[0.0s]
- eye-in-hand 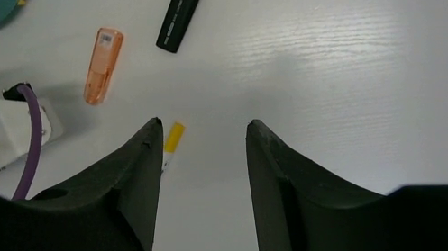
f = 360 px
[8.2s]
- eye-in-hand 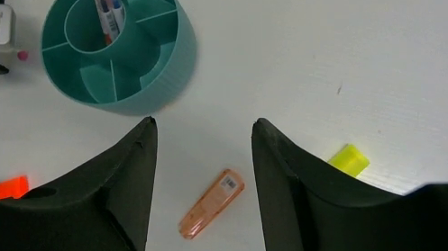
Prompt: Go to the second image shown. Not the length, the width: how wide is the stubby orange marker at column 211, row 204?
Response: approximately 2.7 cm

